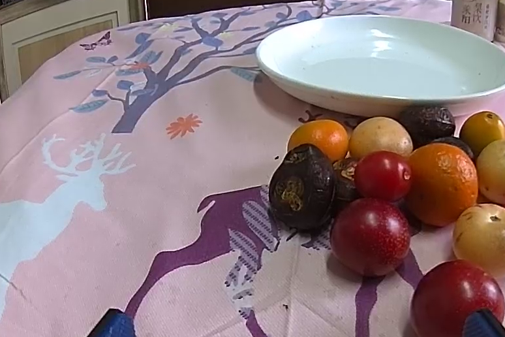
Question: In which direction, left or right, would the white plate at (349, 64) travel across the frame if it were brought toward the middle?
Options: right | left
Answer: left

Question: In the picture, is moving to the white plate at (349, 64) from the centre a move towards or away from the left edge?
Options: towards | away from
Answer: away from

